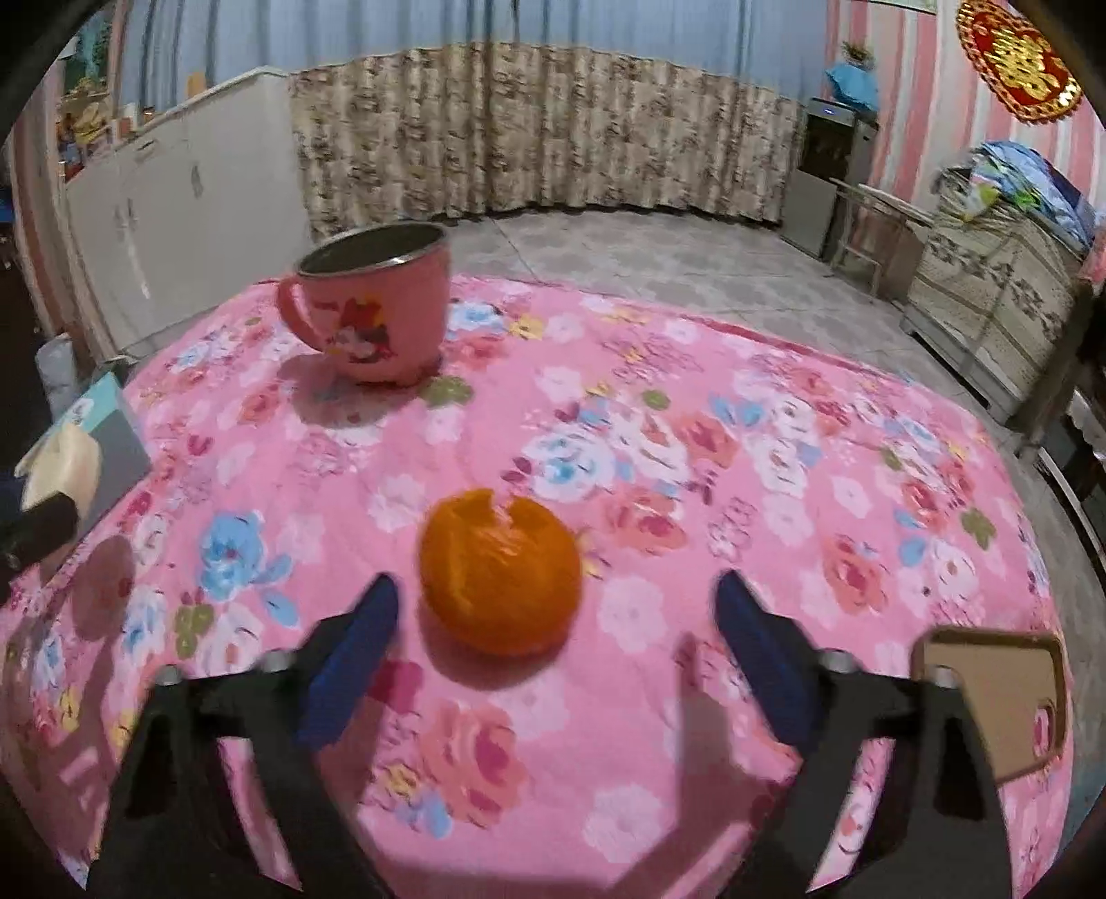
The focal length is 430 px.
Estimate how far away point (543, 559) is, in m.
0.10
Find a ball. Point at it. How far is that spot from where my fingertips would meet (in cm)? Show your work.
Where the fingertips would meet: at (558, 571), depth: about 12.9 cm
Ball: at (500, 581), depth: about 9.9 cm
Forward = object depth - fingertip depth = 9.9 - 12.9 = -3.0 cm
Right of the fingertips: about -1.4 cm
Down from the fingertips: about -0.6 cm
Total distance = sqrt(forward^2 + right^2 + down^2) = sqrt((-3.0)^2 + (-1.4)^2 + (-0.6)^2) = 3.4 cm
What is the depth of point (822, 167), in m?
1.69
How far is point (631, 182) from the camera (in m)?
1.98
